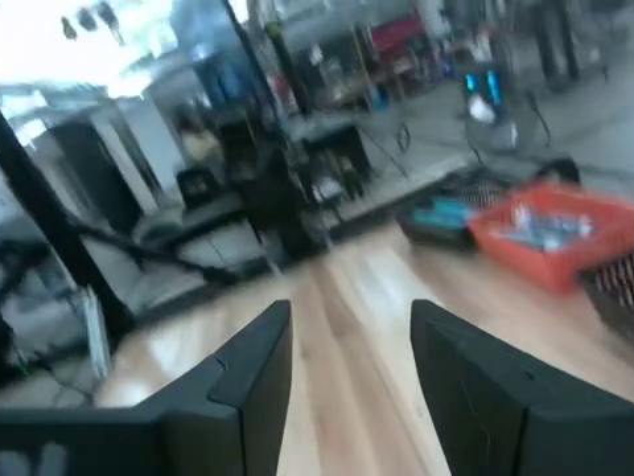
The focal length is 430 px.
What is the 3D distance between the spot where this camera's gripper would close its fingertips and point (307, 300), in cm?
53.0

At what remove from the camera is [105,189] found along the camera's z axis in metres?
3.666

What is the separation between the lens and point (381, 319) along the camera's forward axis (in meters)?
0.515

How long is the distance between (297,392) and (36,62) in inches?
171.38

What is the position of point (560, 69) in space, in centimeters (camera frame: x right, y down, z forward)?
(238.8, -165.1, 421.9)

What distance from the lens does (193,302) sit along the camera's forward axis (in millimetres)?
780

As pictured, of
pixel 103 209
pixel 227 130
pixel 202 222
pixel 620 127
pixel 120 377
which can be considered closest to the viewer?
pixel 227 130

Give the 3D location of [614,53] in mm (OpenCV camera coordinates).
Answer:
(2929, -1812, 4235)

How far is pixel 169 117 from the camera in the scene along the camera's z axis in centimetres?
398.8

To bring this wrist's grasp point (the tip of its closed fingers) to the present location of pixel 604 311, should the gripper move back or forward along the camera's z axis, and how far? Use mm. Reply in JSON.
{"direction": "forward", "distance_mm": 239}

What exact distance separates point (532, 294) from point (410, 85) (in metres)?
4.492

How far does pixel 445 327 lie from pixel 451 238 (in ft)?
1.697

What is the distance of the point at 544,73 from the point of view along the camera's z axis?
4.326m

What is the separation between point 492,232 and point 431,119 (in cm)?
426.5

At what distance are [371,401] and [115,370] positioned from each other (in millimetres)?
462

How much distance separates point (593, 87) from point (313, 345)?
471.1cm

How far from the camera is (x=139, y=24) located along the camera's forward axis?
3.708 m

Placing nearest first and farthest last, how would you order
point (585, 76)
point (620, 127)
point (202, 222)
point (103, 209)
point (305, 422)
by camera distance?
point (305, 422), point (202, 222), point (620, 127), point (103, 209), point (585, 76)

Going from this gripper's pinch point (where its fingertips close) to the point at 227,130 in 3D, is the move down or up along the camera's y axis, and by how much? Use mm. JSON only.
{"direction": "up", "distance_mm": 164}

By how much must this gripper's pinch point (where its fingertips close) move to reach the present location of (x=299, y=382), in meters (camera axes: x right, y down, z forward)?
(-0.028, 0.138, 0.356)

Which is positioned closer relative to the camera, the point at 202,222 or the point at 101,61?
the point at 202,222

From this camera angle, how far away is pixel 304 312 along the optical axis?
604 millimetres

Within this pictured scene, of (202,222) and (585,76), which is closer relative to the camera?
(202,222)

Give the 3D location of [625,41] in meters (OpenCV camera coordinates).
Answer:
(2.994, -1.904, 4.183)

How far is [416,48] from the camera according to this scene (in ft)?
14.475

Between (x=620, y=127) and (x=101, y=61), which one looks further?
(x=101, y=61)

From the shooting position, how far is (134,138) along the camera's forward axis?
13.252 ft
